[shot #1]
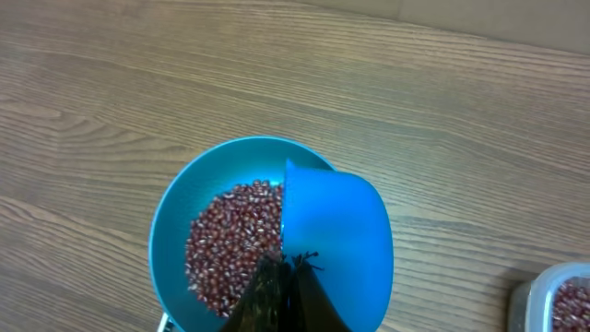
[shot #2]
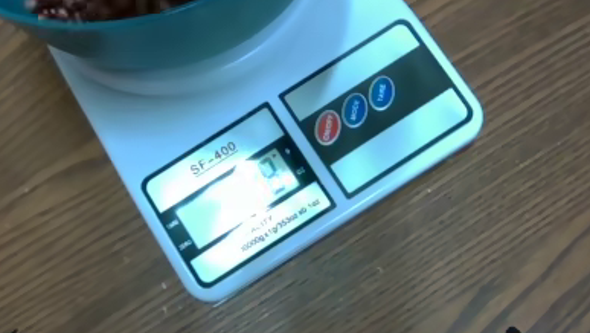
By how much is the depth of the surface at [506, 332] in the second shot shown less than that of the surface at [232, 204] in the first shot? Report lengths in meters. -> 0.077 m
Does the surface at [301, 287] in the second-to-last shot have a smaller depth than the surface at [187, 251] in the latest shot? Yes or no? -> yes
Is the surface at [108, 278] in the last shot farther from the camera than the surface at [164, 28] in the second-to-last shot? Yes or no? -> no
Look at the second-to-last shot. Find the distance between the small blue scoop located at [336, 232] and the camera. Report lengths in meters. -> 0.106 m
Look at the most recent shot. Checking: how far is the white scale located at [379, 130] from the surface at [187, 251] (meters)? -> 0.099 m
